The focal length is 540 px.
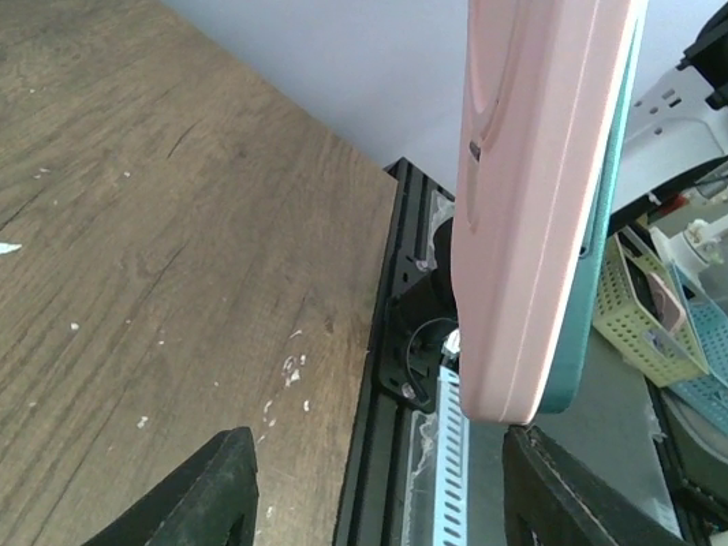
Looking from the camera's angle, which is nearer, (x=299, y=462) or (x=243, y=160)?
(x=299, y=462)

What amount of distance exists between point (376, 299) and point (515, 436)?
1.586 feet

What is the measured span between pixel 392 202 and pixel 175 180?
30.4 centimetres

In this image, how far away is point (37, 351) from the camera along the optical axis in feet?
1.09

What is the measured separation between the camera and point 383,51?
700mm

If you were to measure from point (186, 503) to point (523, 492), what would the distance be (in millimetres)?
50

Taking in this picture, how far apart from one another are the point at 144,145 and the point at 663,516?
0.75 metres

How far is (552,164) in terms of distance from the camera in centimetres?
8.3

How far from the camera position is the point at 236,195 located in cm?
52.7

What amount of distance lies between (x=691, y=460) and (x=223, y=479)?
38.17 inches

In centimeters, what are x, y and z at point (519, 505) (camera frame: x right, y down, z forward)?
(2.5, 3.7, 8.6)

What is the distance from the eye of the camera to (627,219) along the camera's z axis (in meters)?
0.42

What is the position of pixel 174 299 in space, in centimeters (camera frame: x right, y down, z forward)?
(-14.7, 2.0, 41.6)

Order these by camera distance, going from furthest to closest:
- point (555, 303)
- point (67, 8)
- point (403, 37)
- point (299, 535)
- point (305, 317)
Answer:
point (403, 37) > point (67, 8) > point (305, 317) > point (299, 535) > point (555, 303)

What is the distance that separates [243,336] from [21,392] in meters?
0.16

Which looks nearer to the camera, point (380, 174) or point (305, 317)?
point (305, 317)

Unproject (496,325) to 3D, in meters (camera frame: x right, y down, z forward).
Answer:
(0.023, 0.009, 0.093)

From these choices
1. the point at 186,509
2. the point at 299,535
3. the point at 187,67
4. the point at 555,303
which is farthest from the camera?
the point at 187,67

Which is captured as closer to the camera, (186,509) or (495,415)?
(186,509)

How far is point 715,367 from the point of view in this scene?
1086 mm

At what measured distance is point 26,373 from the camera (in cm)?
32.3

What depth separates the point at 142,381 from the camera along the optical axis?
0.36 meters

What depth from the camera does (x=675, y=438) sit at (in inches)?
33.20
